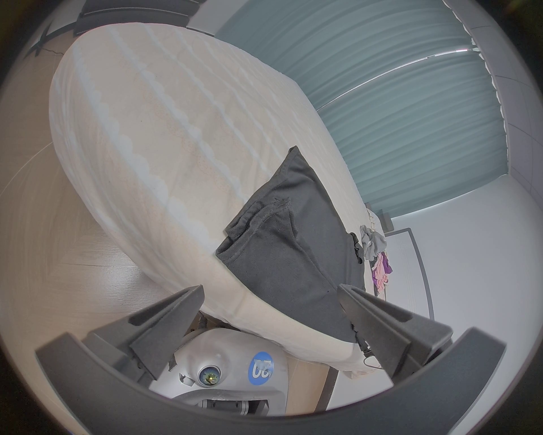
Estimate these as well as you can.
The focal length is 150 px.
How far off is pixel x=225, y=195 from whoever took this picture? 0.167 meters
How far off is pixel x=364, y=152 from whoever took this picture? 1.405 meters
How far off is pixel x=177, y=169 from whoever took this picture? 0.130 meters
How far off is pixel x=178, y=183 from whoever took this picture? 0.129 meters
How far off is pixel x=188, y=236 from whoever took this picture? 0.130 meters
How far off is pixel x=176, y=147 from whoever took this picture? 0.131 meters
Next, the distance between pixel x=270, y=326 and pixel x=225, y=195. 0.194 meters
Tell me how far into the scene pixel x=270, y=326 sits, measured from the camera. 0.186 meters
